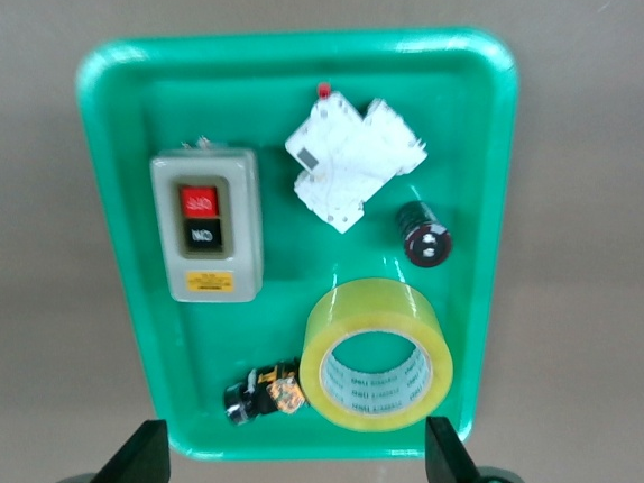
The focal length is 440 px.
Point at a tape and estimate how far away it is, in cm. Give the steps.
Position in the image: (388, 400)
Endpoints: (376, 279), (376, 430)
Size in the image = 430 - 279 = 151 px
Actual size ≈ 11.9 cm
Depth = focal length * actual size / size in the image = 440 * 11.9 / 151 = 34.7 cm
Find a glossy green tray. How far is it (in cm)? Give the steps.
Position in the image: (152, 94)
Endpoints: (116, 251), (497, 240)
Size in the image = sqrt((497 - 116)^2 + (251 - 240)^2) = 381 px
Actual size ≈ 26.1 cm
Depth = focal length * actual size / size in the image = 440 * 26.1 / 381 = 30.1 cm
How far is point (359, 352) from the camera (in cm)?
36.6
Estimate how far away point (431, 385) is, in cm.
31.8
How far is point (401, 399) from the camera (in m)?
0.338
